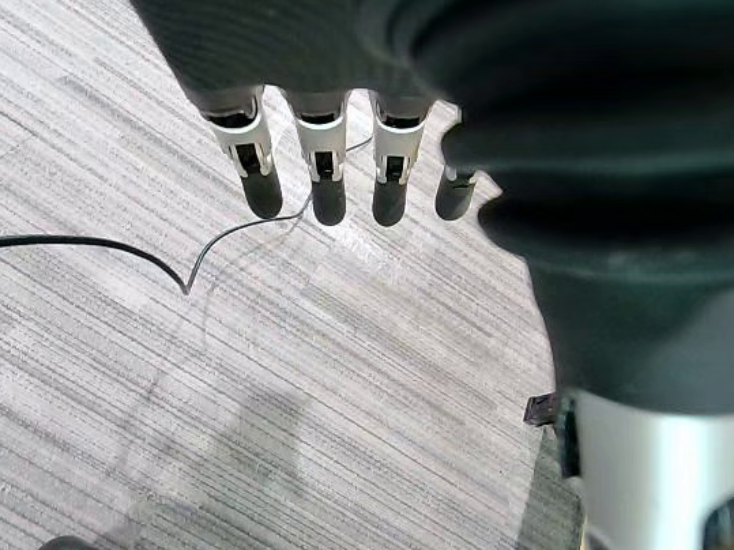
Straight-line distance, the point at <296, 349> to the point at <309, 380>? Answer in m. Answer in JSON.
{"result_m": 0.052}
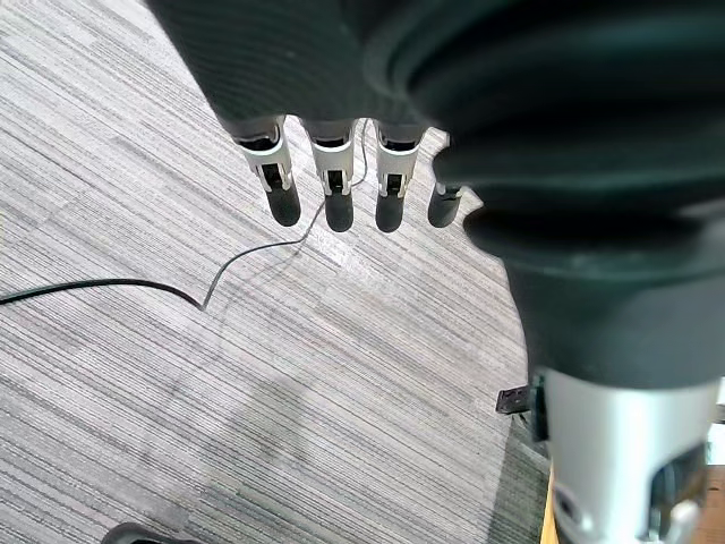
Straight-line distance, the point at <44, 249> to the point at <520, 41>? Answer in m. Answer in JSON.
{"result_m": 0.742}
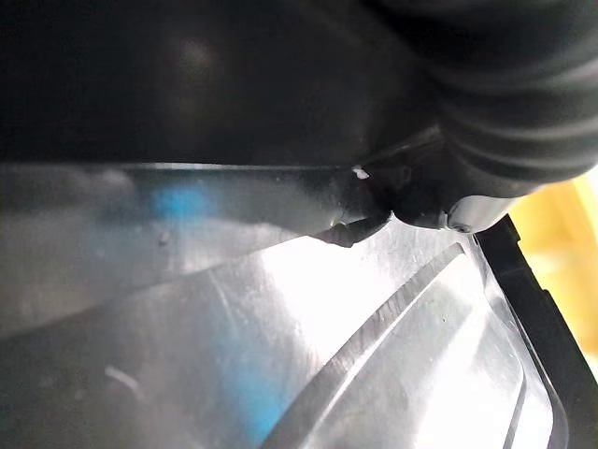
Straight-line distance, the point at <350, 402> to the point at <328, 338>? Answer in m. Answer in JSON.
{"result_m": 0.016}
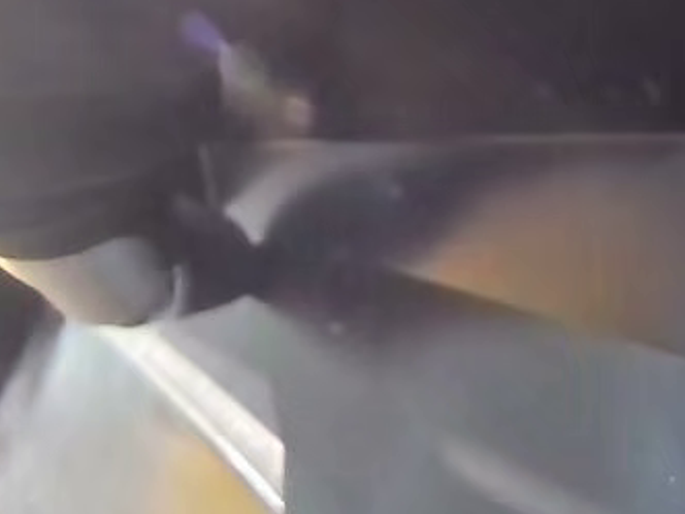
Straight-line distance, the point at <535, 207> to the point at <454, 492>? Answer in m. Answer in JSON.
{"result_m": 0.038}
